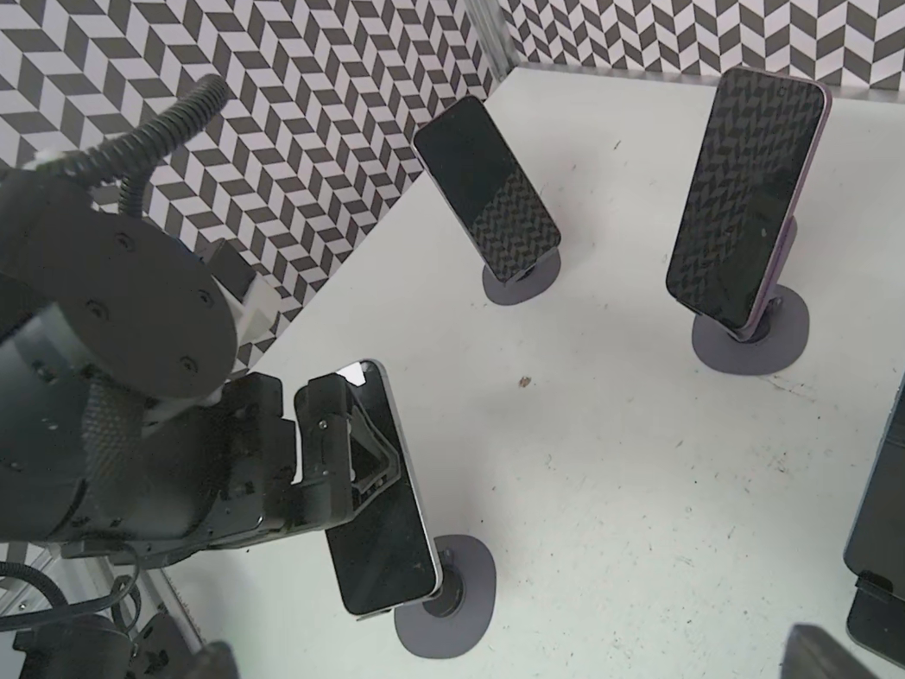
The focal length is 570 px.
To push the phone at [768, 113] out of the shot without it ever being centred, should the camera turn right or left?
Left
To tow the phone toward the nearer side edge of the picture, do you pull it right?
Yes
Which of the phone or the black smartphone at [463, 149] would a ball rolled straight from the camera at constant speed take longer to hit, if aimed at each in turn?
The black smartphone
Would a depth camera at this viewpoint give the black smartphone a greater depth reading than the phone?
Yes
